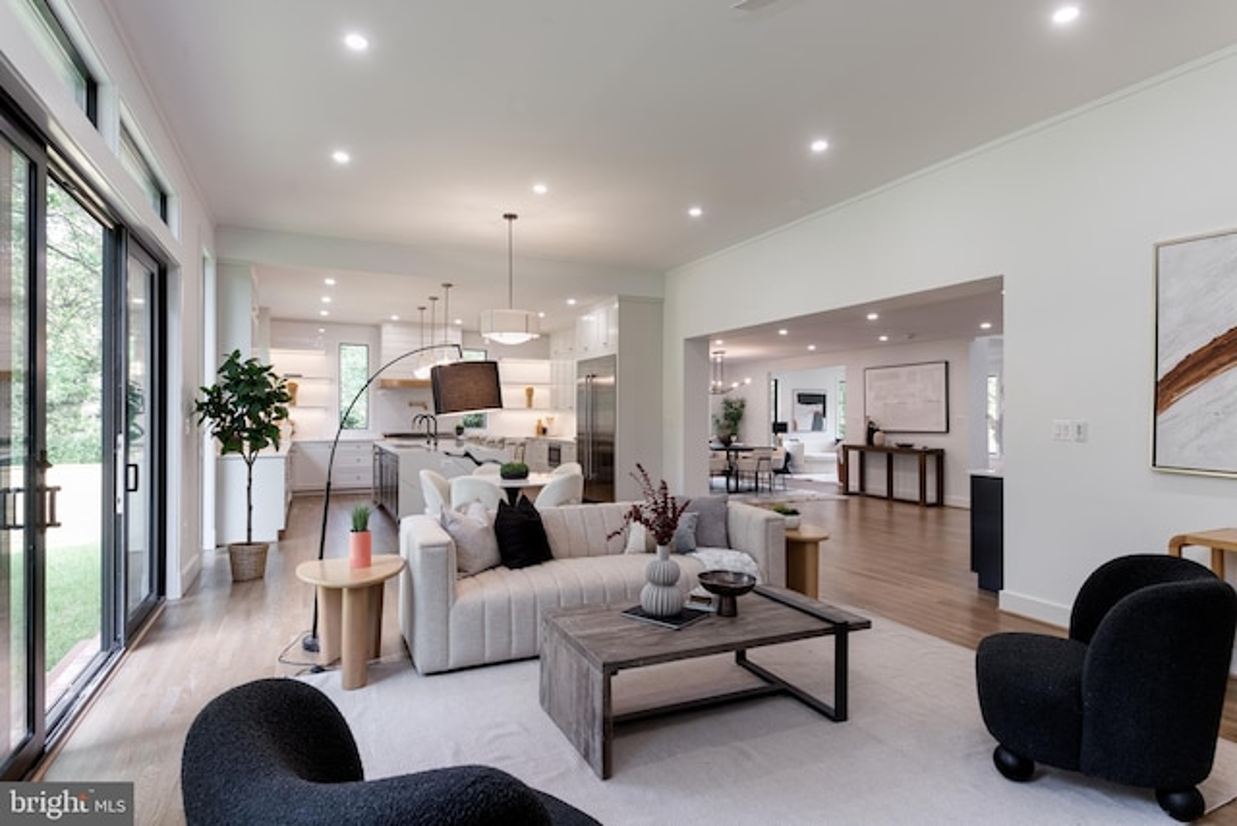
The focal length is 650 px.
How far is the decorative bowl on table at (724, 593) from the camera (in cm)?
292.4
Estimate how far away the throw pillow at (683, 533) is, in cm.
421.1
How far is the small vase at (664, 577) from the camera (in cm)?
285.2
